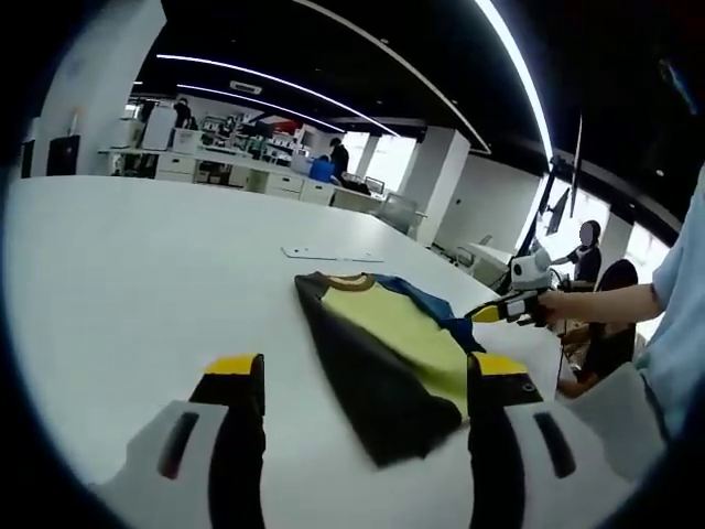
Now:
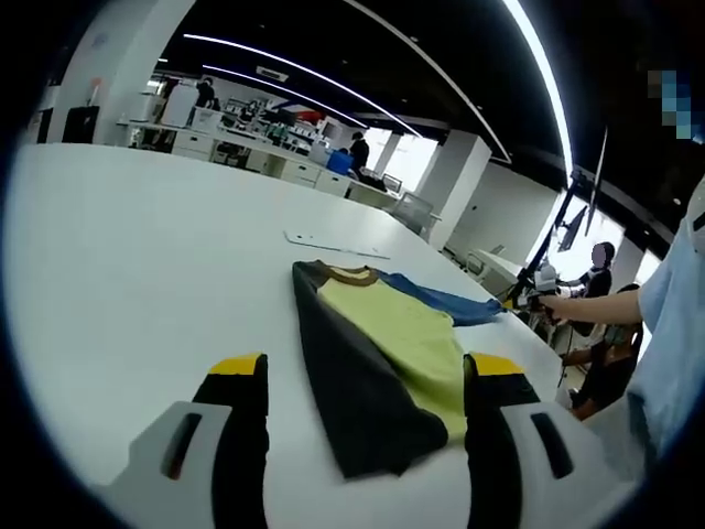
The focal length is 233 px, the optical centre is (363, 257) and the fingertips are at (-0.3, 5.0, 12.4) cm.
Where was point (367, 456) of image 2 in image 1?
[392, 442]
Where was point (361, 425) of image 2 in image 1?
[382, 415]
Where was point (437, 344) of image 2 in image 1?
[440, 338]
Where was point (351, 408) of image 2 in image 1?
[371, 400]
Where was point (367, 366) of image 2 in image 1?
[377, 362]
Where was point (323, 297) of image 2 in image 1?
[327, 304]
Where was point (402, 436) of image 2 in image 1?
[421, 422]
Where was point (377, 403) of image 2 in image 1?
[393, 394]
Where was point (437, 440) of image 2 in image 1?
[453, 422]
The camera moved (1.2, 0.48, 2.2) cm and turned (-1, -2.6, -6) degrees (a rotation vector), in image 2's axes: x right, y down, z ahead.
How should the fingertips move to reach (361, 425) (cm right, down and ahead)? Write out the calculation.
In image 1: (382, 415)
Lens distortion: large, but it has little effect on this depth
Corrected for the turn = (382, 415) rotated by (1, 2.6, 6) degrees = (376, 411)
Disparity in x = 376 - 361 = 15 px
Pixels from centre = 376 - 363 = 13 px
Depth = (focal length * move right - pixels from centre * move ahead) / disparity = (233 * 1.2 - 13 * 2.2) / 15 = (279.6 - 28.6) / 15 = 251 / 15 = 16.7 cm
Right of the camera ~ -0.1 cm
Down from the camera ~ 15.0 cm
From the fingertips = (right, down, depth) - fingertips = (-0.1, 15.0, 16.7) - (-0.3, 5.0, 12.4) = (0.2, 10.0, 4.3) cm
Is that point where the fingertips would close? no
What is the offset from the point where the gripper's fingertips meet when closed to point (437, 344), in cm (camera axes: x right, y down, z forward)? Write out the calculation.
In image 1: (440, 338)
Lens distortion: small
Corrected for the turn = (440, 338) rotated by (1, 2.6, 6) degrees = (443, 343)
Disparity in x = 443 - 437 = 6 px, too small to triangulate
Estimated depth ~ 31.8 cm
Right of the camera ~ 11.2 cm
Down from the camera ~ 13.0 cm
From the fingertips = (right, down, depth) - fingertips = (11.2, 13.0, 31.8) - (-0.3, 5.0, 12.4) = (11.5, 8.0, 19.4) cm
Is that point where the fingertips would close? no
